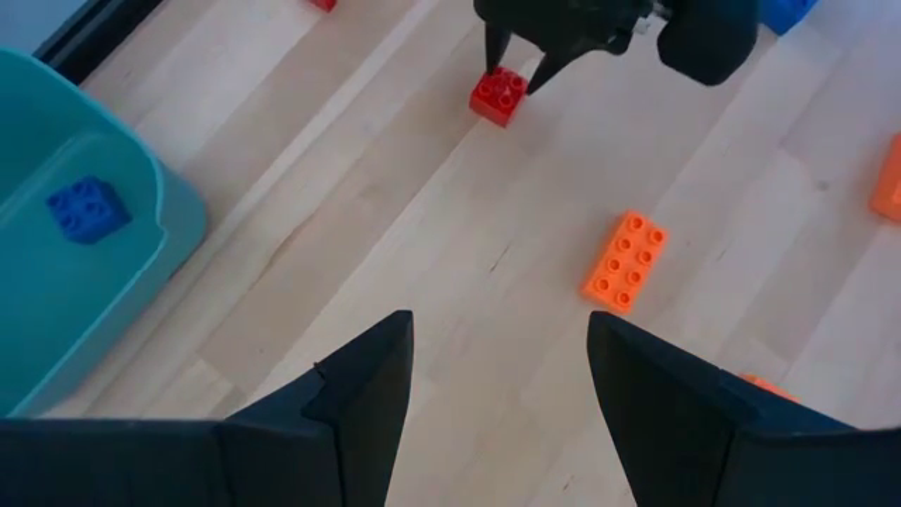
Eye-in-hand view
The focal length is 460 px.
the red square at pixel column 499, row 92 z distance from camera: 0.320 meters
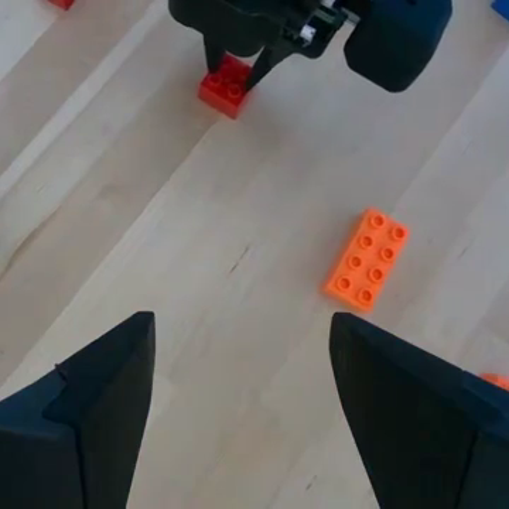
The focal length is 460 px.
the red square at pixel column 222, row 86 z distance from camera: 0.318 meters
